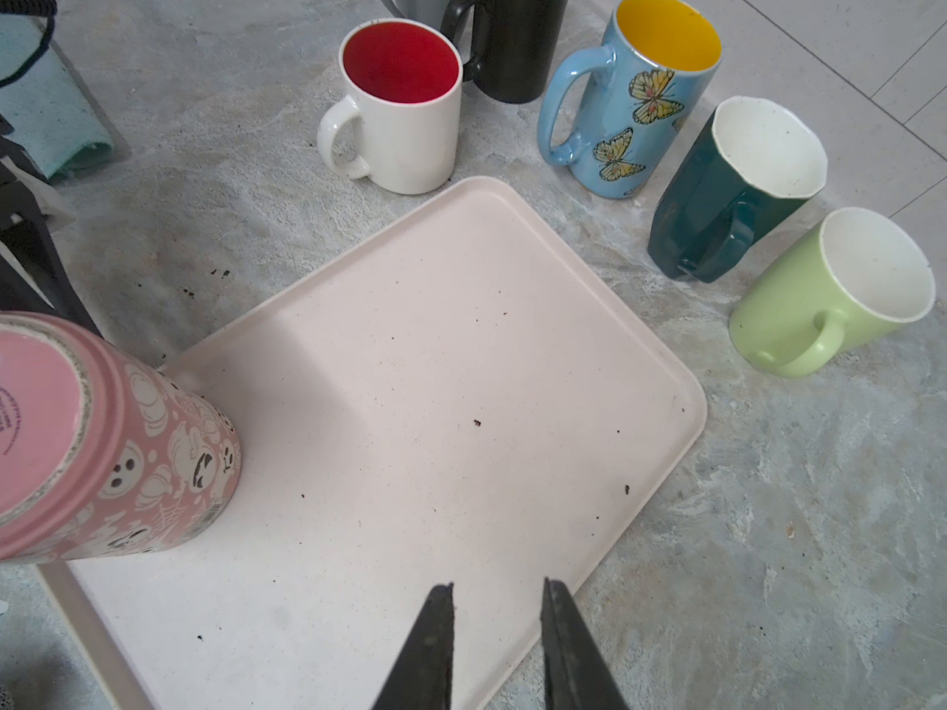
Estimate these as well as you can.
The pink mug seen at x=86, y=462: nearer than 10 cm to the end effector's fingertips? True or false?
False.

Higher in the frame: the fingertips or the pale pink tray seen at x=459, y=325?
The pale pink tray seen at x=459, y=325.

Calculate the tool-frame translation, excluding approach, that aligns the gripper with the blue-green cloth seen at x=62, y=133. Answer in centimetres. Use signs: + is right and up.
-30.8, 10.0

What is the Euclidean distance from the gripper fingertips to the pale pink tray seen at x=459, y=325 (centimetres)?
23.6

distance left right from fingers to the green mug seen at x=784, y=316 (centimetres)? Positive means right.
20.9

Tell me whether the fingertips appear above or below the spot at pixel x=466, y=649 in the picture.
Above.

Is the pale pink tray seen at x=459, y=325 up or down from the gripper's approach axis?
down

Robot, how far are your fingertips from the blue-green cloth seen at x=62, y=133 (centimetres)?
42.7

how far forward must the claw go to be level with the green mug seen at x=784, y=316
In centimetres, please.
21.5

